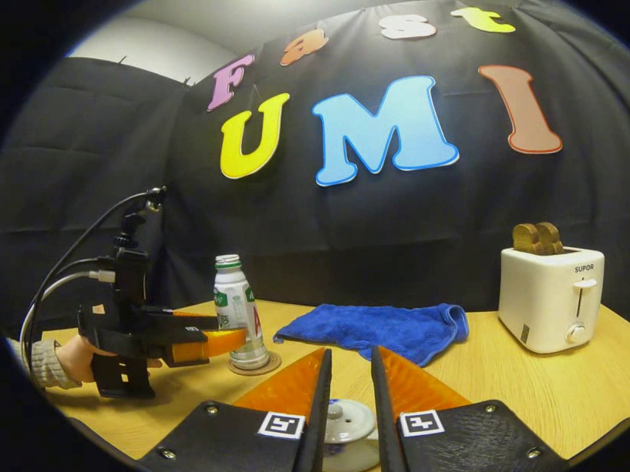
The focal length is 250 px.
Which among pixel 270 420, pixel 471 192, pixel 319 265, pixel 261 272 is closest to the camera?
pixel 270 420

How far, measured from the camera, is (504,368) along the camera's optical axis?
0.208m

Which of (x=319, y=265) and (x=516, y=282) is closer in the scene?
(x=516, y=282)

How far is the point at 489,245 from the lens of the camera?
0.440 metres

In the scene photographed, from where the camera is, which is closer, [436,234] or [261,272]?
[436,234]

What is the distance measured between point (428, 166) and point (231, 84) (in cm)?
93.0

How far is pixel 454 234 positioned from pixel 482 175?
169 millimetres

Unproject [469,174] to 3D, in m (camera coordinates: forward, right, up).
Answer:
(0.453, 0.340, 0.162)

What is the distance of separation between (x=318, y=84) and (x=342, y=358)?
0.817 metres

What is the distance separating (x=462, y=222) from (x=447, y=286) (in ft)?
0.547

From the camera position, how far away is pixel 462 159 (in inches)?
18.09

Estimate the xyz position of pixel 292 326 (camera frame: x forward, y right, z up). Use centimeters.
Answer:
(46.8, -4.9, -20.7)

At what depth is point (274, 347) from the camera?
1.364 feet

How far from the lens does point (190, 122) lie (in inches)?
37.37

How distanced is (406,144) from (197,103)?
1045mm

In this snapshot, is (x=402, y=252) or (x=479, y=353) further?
(x=402, y=252)

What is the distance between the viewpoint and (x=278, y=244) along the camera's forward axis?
693 mm

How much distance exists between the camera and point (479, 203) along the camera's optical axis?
0.447 m

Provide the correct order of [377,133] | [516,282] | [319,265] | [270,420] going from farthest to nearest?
[319,265], [377,133], [516,282], [270,420]

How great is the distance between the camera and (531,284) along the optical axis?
0.236 m

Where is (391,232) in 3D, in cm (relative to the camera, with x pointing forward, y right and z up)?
(54.3, 17.5, 0.9)

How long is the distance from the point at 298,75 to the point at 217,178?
1.634 feet

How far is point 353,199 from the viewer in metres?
0.581
